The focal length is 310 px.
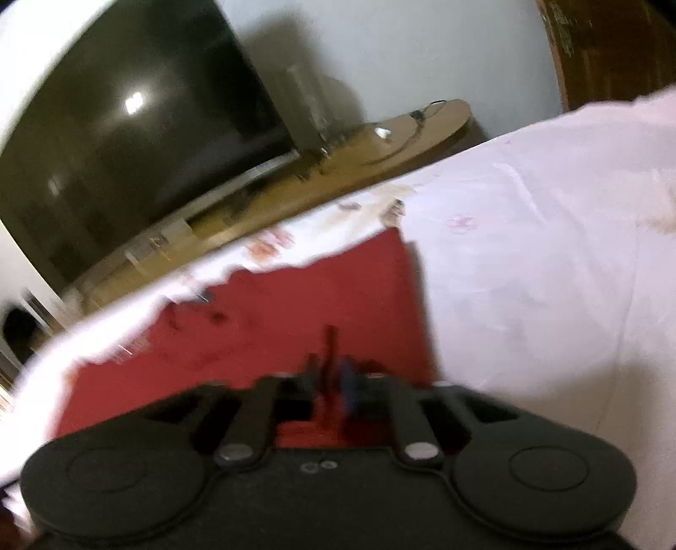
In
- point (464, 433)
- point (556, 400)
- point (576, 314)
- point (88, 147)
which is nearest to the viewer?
point (464, 433)

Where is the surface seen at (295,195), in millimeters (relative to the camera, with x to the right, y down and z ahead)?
(-95, -222, 708)

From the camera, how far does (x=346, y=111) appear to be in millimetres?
903

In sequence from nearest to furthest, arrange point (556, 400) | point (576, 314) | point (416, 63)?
point (556, 400)
point (576, 314)
point (416, 63)

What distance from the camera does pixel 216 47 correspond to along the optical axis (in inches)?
21.23

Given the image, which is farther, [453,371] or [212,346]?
[212,346]

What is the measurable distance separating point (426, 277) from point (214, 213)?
782mm

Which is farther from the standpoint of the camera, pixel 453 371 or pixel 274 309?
pixel 274 309

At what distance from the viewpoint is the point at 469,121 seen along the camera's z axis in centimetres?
70.2

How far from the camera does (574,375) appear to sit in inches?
5.02

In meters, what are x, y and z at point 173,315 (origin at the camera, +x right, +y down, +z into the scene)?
(-0.191, 0.029, 0.335)

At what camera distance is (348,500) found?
0.045m

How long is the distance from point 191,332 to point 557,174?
1.324 ft

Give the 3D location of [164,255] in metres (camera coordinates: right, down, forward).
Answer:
(-0.511, -0.106, 0.841)

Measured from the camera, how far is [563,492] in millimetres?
37

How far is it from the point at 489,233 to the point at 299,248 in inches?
7.57

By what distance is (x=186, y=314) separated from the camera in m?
0.322

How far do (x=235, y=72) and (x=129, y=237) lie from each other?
2.005 feet

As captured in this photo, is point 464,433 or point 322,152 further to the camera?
point 322,152

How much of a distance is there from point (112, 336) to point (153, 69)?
655 millimetres

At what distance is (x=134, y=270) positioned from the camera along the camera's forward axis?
0.902 metres

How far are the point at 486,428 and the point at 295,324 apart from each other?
0.181 m

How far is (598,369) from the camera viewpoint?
121mm
